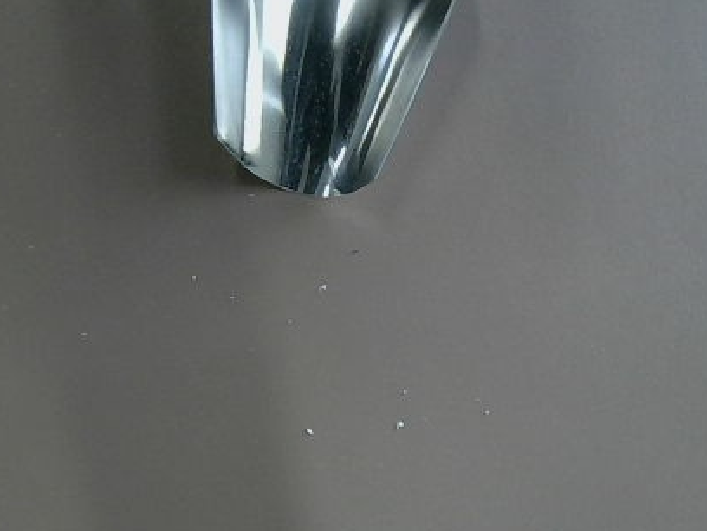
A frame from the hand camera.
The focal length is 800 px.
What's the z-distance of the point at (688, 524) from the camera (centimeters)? Approximately 33.2 centimeters.
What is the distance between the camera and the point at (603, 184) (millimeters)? Approximately 335 millimeters.
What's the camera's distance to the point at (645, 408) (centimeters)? Approximately 33.4 centimeters.
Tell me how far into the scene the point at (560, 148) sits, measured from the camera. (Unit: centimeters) Approximately 33.7 centimeters.
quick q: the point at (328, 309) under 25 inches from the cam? Yes.
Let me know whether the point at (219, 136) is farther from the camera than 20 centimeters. Yes.
